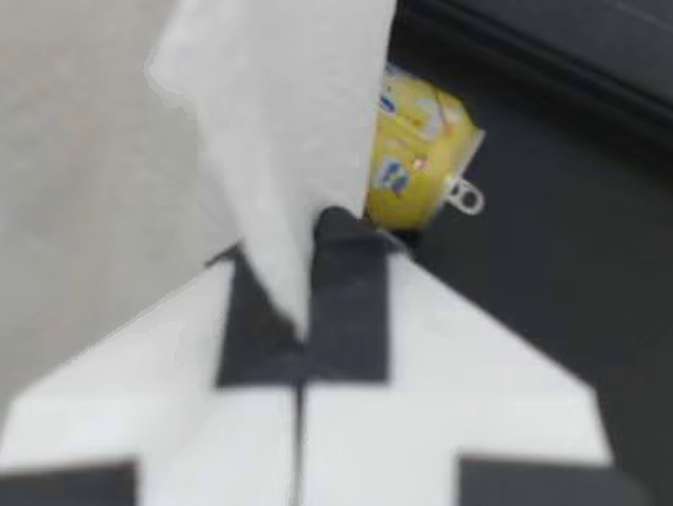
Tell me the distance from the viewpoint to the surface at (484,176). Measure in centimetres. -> Its depth is about 52.7cm.
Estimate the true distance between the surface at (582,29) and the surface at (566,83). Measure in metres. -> I get 0.044m.
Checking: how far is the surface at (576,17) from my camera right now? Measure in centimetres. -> It's roughly 62.7cm from the lens.
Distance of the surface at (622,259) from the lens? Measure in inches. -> It's about 20.1in away.
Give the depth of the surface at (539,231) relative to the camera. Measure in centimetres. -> About 50.7cm.
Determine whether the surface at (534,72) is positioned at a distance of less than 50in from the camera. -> yep
